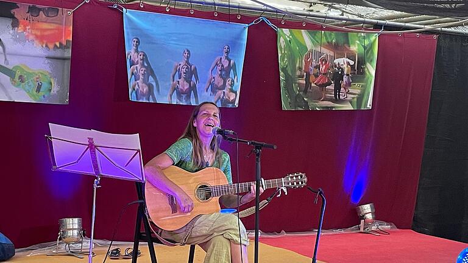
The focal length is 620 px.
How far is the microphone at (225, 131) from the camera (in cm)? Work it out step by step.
Opposite edges: (212, 129), (235, 133)
Actual span parallel to the image plane ~ 13.7 cm
Span in pixels = sqrt((235 - 212)**2 + (133 - 129)**2) = 23 px
Distance from the camera = focal length * actual span / span in pixels = 620 * 13.7 / 23 = 369.3 cm
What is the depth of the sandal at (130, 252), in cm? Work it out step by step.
Opposite edges: (122, 255), (141, 253)
Actual span parallel to the image plane ~ 16.1 cm
Span in pixels = sqrt((141 - 122)**2 + (255 - 253)**2) = 19 px
Distance from the camera = focal length * actual span / span in pixels = 620 * 16.1 / 19 = 525.4 cm
